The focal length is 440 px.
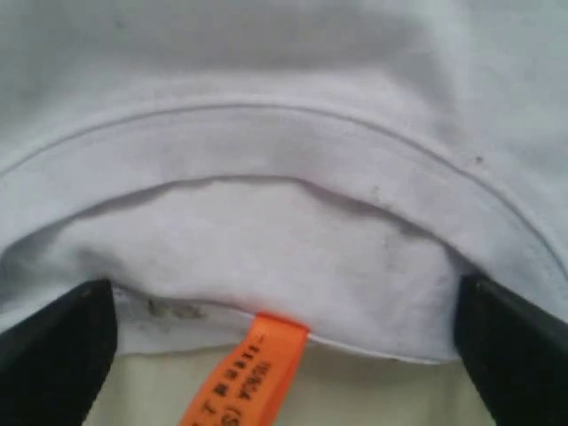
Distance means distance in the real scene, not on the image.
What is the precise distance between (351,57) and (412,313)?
0.067 m

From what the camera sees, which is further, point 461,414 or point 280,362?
point 461,414

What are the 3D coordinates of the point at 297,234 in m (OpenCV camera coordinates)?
(0.004, 0.011, 0.113)

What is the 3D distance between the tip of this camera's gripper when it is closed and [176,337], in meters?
0.033

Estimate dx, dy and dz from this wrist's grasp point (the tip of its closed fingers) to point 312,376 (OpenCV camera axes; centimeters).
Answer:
(0.7, 2.3, 1.2)

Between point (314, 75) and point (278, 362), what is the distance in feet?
0.222

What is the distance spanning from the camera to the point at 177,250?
0.360ft

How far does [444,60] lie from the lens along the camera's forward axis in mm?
105

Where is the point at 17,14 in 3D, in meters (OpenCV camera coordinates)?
(-0.063, -0.042, 0.105)

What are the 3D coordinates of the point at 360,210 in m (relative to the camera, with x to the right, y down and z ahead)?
(0.020, 0.005, 0.114)

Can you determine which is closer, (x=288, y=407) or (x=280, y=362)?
(x=280, y=362)

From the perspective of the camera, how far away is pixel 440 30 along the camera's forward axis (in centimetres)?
10.3

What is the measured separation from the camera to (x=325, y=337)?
0.110m

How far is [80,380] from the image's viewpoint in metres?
0.101

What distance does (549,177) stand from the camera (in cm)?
11.2

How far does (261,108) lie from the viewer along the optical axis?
0.108 meters

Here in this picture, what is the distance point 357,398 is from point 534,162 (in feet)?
0.276

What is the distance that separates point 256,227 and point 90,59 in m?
0.058

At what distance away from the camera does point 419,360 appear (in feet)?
0.385

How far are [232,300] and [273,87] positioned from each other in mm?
54

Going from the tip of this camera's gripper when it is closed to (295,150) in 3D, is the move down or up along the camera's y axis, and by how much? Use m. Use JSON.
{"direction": "up", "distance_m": 0.043}

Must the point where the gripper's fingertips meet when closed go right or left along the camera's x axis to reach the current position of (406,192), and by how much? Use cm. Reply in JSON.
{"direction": "right", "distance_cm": 2.9}

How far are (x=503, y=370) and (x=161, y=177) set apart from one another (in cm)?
9.1

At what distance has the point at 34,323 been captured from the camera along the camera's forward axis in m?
0.091
